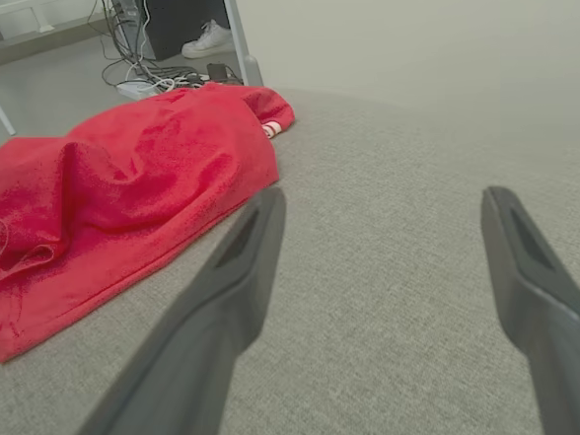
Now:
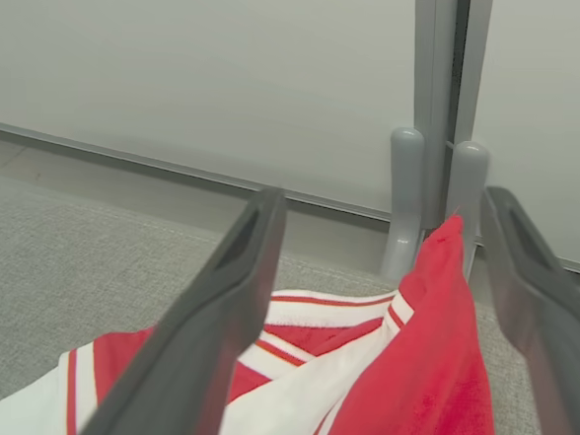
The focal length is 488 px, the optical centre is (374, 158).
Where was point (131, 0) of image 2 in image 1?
[498, 33]
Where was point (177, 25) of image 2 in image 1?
[533, 53]
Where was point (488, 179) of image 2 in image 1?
out of view
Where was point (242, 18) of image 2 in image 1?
out of view
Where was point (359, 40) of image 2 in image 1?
out of view
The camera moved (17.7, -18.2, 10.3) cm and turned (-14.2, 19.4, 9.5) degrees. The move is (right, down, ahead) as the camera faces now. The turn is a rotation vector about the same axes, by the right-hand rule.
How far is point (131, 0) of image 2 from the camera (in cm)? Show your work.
In image 1: (498, 33)
Lens distortion: small
With the camera's turn undone = (498, 33) rotated by (14.2, -19.4, -9.5) degrees = (299, -111)
Disparity in x = 299 - 131 = 168 px
Pixels from centre = 299 - 374 = -75 px
Depth = (focal length · move right - pixels from centre · move ahead) / disparity = (488 · 17.7 - (-75) · 10.3) / 168 = (8637.6 - (-772.5)) / 168 = 9410.1 / 168 = 56.0 cm
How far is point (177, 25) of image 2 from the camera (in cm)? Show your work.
In image 1: (533, 53)
Lens distortion: small
With the camera's turn undone = (533, 53) rotated by (14.2, -19.4, -9.5) degrees = (338, -89)
Disparity in x = 338 - 177 = 161 px
Pixels from centre = 338 - 374 = -36 px
Depth = (focal length · move right - pixels from centre · move ahead) / disparity = (488 · 17.7 - (-36) · 10.3) / 161 = (8637.6 - (-370.8)) / 161 = 9008.4 / 161 = 56.0 cm
